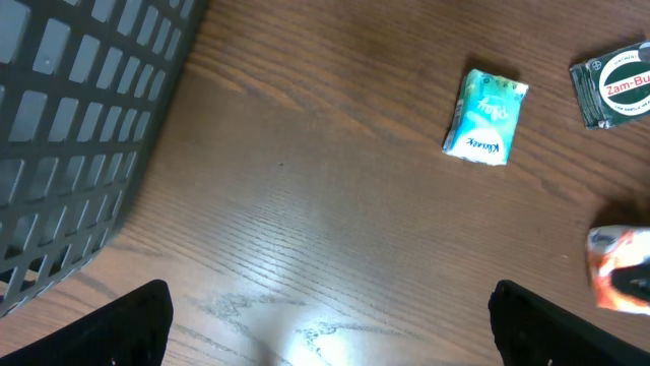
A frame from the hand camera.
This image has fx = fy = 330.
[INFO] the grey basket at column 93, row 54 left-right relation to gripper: left
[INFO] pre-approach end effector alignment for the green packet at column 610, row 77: right 24.8 centimetres, up 3.0 centimetres
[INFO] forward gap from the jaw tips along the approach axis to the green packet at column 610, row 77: 22.7 centimetres
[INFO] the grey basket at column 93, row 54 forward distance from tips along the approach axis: 12.4 centimetres
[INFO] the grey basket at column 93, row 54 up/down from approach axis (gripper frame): up 5.7 centimetres
